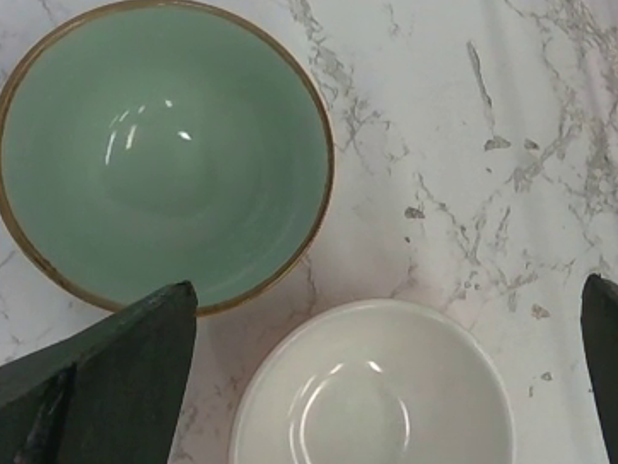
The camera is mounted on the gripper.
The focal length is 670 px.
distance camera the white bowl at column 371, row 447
approximately 11.9 in
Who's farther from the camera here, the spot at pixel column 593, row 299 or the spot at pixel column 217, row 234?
the spot at pixel column 217, row 234
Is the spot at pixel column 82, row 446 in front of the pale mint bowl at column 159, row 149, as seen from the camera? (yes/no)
yes
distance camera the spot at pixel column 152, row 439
approximately 5.1 in
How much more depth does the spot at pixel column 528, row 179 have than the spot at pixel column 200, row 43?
approximately 3.1 in
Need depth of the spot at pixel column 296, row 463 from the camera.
approximately 11.4 in
